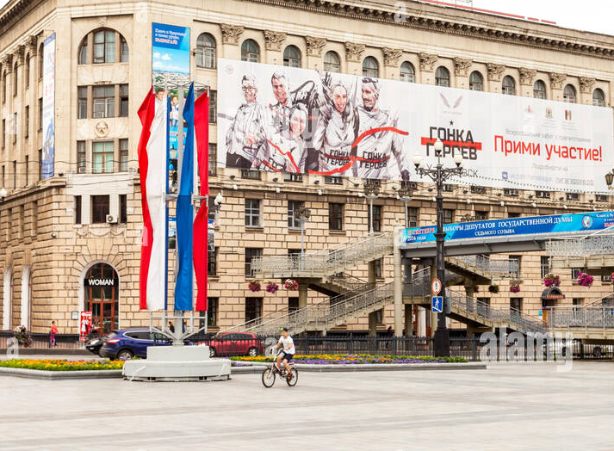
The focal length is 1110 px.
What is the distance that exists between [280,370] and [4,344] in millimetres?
34173

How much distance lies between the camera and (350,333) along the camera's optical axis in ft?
213

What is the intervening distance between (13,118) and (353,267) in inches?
1014

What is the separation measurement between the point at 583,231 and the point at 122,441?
34056 millimetres

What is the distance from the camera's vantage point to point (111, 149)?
62.6m

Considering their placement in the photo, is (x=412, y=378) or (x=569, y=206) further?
(x=569, y=206)

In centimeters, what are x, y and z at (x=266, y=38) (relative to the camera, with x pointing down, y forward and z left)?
(-1128, 6644, 243)

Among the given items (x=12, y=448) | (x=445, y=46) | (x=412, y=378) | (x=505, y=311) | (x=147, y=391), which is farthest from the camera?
(x=445, y=46)

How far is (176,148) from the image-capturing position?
32.7m

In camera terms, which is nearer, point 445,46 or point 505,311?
point 505,311

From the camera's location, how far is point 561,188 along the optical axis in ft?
253

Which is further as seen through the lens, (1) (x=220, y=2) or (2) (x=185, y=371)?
(1) (x=220, y=2)

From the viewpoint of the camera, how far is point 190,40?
63.5 metres

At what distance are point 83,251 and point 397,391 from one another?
3806 cm

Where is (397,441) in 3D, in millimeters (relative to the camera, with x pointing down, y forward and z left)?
(3144, 16416, -1311)

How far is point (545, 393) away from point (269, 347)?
19994 mm

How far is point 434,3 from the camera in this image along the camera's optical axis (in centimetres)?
7410

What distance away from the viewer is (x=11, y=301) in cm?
7031

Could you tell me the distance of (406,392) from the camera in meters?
27.2

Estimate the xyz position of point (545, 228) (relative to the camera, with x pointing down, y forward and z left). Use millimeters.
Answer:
(119, 49780, -10583)

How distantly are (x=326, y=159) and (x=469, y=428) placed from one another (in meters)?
48.9

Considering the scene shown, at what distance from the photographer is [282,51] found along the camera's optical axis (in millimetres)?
66886

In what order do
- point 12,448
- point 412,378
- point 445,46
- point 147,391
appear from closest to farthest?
point 12,448 → point 147,391 → point 412,378 → point 445,46
